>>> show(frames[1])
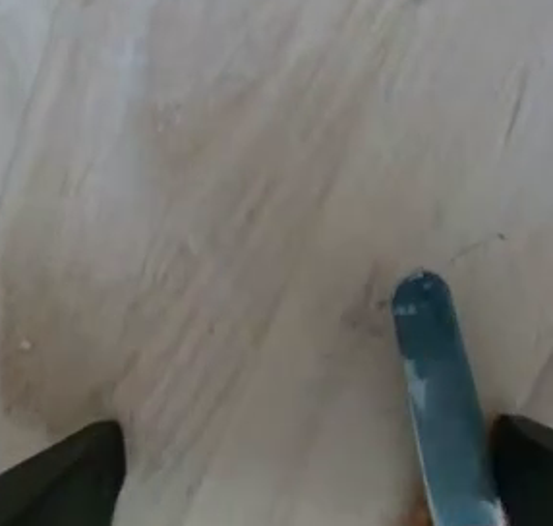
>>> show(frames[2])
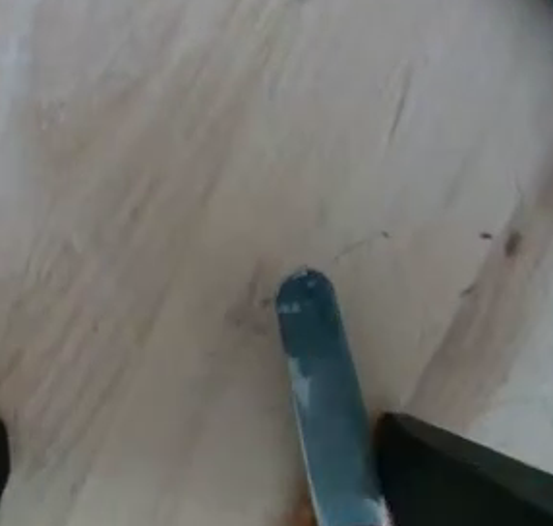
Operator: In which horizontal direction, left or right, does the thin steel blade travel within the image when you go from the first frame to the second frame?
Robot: Left
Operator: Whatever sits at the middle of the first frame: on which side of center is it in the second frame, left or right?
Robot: Left
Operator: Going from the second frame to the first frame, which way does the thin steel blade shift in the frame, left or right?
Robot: Right
